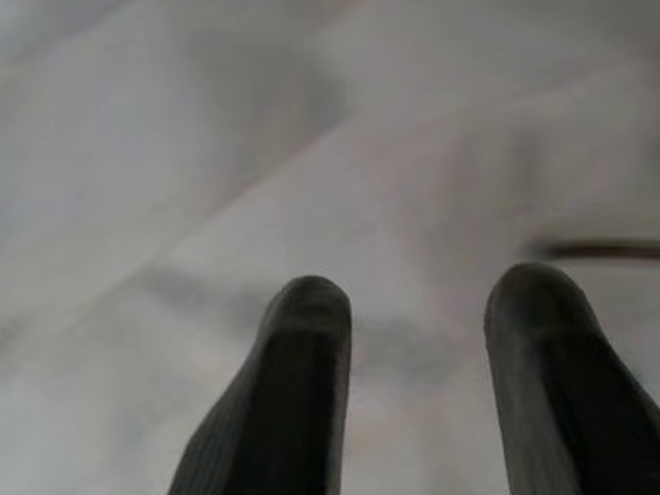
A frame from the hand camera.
The distance between the lens and the point at (x=15, y=248) is 769 millimeters.
The point at (x=498, y=94) is farther from the camera than the point at (x=381, y=359) by 124 millimeters.
The camera's distance to the point at (x=449, y=31) comes out to 806 millimeters.
Relative to the camera, the point at (x=568, y=219) sits at a depth of 726 millimeters.
From where the picture was taken, the point at (x=27, y=126) is about 816 millimeters away.
Taking depth into account, the point at (x=568, y=219) and the point at (x=381, y=359) are 300 millimeters apart.
The point at (x=15, y=248) and the point at (x=449, y=31) sit about 626 millimeters from each other.
